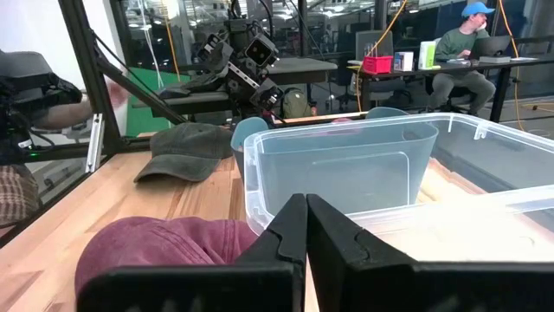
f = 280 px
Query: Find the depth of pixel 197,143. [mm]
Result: ~590 mm
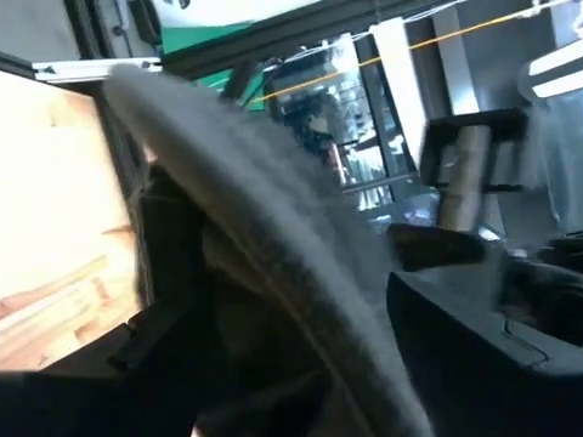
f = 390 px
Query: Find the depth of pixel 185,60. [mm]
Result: ~519 mm
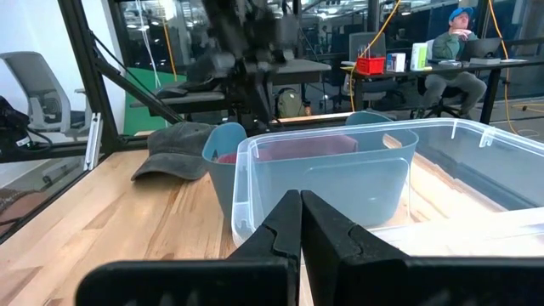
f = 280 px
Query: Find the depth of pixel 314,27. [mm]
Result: ~3494 mm
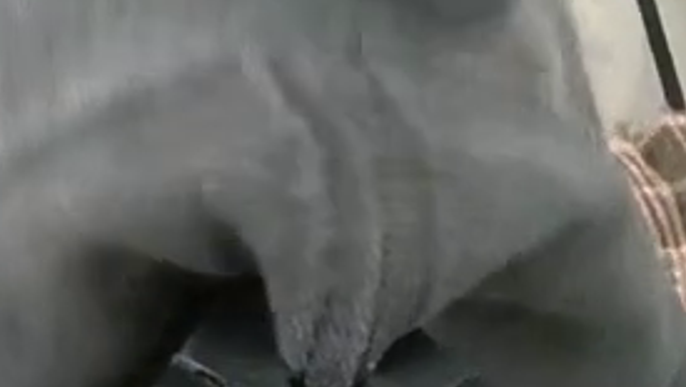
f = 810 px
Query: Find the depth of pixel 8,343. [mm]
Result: ~84 mm
